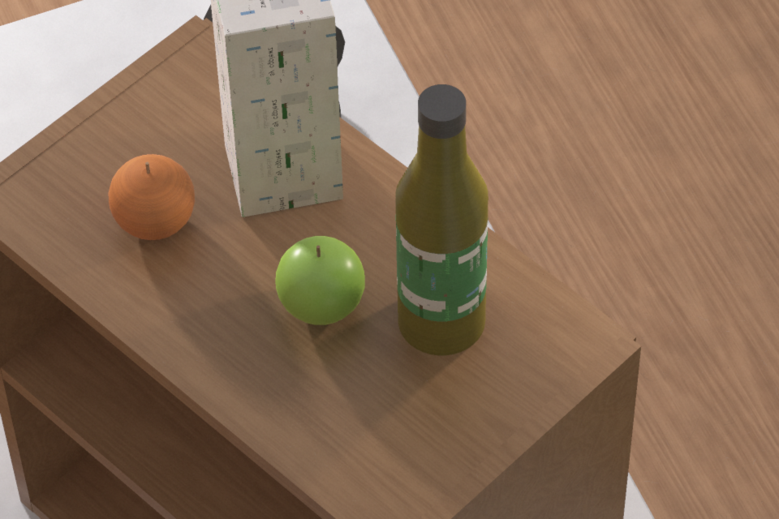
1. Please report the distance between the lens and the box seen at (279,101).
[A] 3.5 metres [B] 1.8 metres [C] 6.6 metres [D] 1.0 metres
B
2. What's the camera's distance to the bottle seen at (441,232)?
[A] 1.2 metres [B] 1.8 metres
B
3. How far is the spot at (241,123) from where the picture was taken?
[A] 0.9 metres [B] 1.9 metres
B
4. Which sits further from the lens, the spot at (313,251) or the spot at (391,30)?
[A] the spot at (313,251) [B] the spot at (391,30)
B
